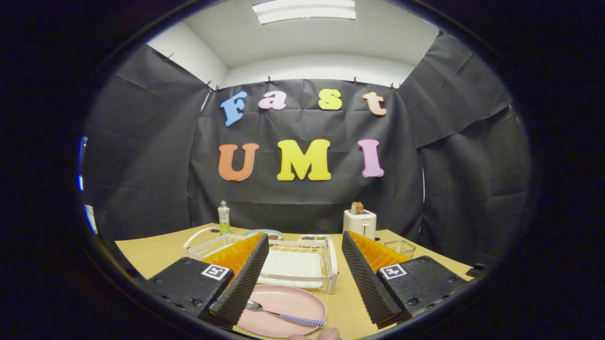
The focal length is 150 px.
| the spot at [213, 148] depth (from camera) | 39.1in |
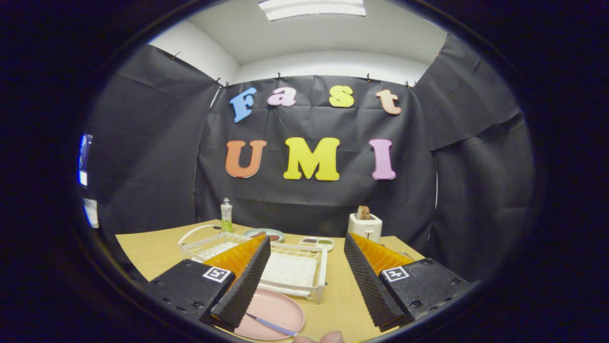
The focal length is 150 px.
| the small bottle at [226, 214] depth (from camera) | 25.8in |
